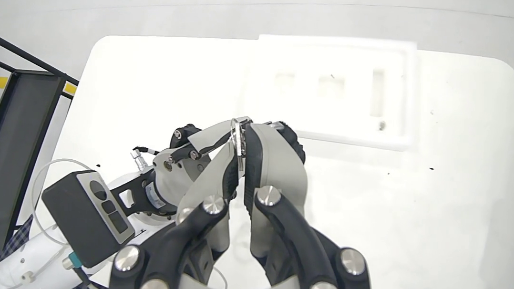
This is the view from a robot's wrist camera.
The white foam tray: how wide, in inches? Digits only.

8.3

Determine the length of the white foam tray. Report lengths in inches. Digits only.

12.0

